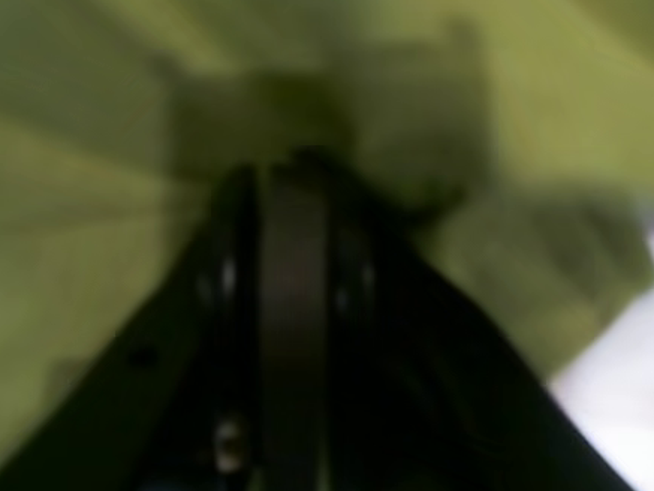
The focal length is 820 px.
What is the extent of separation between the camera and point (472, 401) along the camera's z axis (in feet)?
0.248

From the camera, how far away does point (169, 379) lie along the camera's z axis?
78 millimetres

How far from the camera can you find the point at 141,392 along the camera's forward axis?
76mm

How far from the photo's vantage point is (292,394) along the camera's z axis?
0.090 m

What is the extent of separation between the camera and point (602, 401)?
10.7 centimetres

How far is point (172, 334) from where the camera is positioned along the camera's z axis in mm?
84
